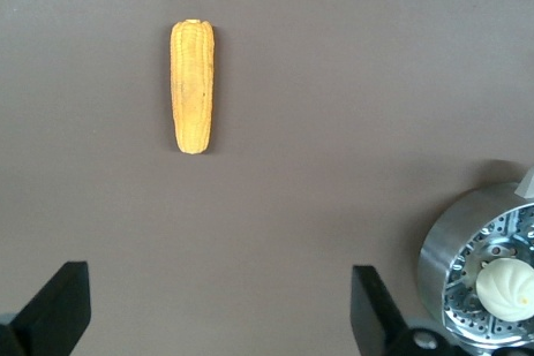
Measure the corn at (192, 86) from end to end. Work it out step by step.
Physical size ~ 15.7 cm
Edge pixels: (192, 20), (192, 153)
Size in pixels = 153 - 20 = 133 px
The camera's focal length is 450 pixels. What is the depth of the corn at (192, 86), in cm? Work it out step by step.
Distance = focal length * physical size / size in pixels = 450 * 15.7 / 133 = 53.1 cm
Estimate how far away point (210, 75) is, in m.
0.521
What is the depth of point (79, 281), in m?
0.141
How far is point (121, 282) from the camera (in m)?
0.589
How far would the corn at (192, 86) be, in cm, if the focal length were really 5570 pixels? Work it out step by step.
Distance = focal length * physical size / size in pixels = 5570 * 15.7 / 133 = 657.5 cm
